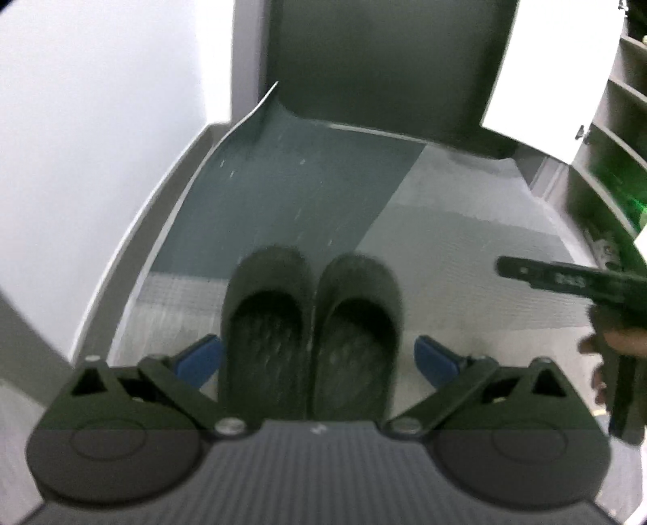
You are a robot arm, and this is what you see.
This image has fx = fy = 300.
(1) Checking: how far is the point at x=308, y=62 from the grey floor seen at x=466, y=257, in cm? Tell me briefly.
Solution: 73.0 cm
(2) Checking: how far is the point at x=90, y=313 from the point at x=81, y=145, in cm? Tell me briefly.
Solution: 22.0 cm
(3) Checking: how far is the point at x=308, y=43 from the point at x=202, y=106, in cm? Tell me briefly.
Solution: 40.7 cm
